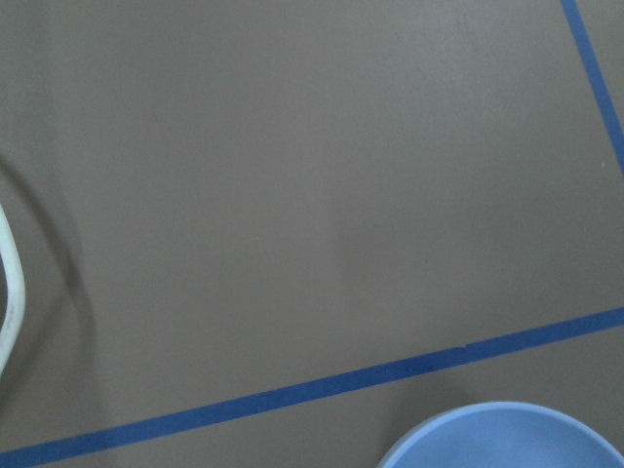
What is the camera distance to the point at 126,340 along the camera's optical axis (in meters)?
0.234

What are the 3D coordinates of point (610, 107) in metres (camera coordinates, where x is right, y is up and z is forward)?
(0.182, 0.078, 0.274)

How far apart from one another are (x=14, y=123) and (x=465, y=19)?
10.72 inches

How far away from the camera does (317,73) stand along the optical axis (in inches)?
10.52

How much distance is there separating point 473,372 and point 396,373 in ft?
0.136

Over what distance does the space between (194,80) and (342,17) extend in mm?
98

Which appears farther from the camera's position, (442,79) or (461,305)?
(442,79)

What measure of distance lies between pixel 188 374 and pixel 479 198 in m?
0.186

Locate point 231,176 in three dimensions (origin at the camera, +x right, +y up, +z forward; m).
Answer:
(-0.045, 0.033, 0.253)

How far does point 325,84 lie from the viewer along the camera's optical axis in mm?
266

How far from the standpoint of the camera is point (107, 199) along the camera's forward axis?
247 mm

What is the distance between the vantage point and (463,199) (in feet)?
0.847

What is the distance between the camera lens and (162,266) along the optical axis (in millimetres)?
242

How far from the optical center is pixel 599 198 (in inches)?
10.36

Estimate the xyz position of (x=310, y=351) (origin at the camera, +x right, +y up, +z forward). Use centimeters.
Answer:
(-0.1, -6.1, 23.8)

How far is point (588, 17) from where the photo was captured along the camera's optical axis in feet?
0.935

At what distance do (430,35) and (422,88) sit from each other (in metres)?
0.036

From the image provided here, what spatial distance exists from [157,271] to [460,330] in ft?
0.545

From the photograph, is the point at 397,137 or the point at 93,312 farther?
the point at 397,137

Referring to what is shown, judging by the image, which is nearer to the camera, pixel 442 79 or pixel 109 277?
pixel 109 277

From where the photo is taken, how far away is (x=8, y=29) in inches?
10.28
